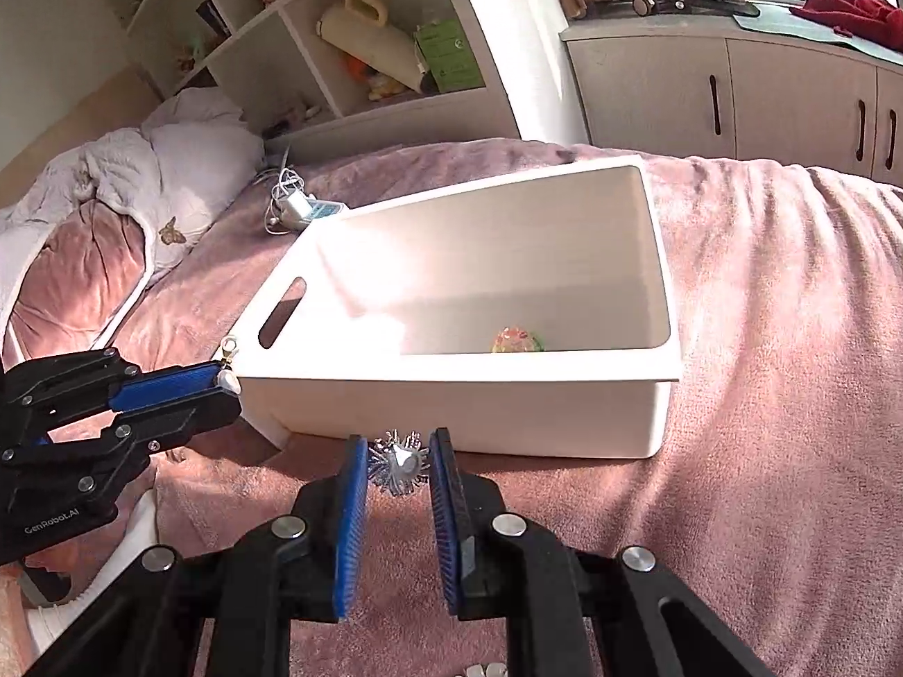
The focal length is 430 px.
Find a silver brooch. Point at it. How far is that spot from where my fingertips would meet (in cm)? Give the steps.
Where the fingertips would meet: pixel (403, 453), depth ≈ 12.9 cm
Silver brooch: pixel (398, 461), depth ≈ 11.8 cm
Ahead = object depth − fingertip depth = 11.8 − 12.9 = -1.1 cm
Right of the fingertips ≈ -0.2 cm
Down from the fingertips ≈ -0.1 cm
Straight-line distance = √(ahead² + right² + down²) = √((-1.1)² + (-0.2)² + (-0.1)²) = 1.1 cm
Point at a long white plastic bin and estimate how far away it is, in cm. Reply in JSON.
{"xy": [413, 283], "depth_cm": 38.2}
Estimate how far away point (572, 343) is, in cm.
28.3
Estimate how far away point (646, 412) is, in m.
0.169
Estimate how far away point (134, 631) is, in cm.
4.7
